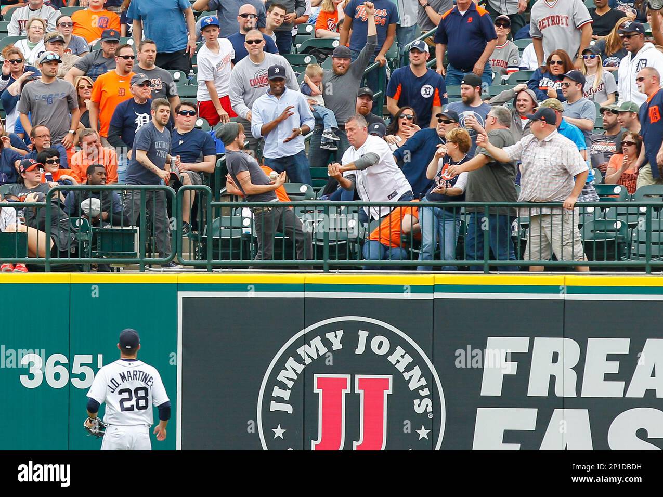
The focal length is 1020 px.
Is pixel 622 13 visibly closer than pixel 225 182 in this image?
No

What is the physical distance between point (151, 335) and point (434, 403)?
8.26ft

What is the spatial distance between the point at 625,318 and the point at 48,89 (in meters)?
7.68

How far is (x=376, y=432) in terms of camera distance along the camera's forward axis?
884 cm

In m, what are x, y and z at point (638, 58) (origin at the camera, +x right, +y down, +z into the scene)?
(3.75, -2.32, 12.48)

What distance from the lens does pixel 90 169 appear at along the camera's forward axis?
1018 cm

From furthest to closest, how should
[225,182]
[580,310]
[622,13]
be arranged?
[622,13]
[225,182]
[580,310]

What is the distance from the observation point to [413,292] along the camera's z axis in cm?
876

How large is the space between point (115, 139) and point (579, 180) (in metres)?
5.61

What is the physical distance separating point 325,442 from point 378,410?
0.54 metres

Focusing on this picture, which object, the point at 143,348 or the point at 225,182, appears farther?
the point at 225,182

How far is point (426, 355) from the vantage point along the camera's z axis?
8775 millimetres

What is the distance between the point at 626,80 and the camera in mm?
12585

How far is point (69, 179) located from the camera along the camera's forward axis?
10597 millimetres

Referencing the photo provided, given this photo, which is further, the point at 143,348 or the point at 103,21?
the point at 103,21

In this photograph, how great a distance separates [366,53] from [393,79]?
20.4 inches

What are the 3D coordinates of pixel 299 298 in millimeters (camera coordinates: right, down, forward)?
(-274, 428, 8804)

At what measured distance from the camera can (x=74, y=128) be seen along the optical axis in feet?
42.1

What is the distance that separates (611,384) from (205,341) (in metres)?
3.50

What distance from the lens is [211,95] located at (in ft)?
42.4

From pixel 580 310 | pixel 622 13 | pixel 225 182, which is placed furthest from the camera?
pixel 622 13

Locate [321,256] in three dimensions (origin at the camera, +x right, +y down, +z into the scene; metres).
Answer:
(-0.09, 0.07, 9.02)

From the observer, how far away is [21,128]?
1327 centimetres
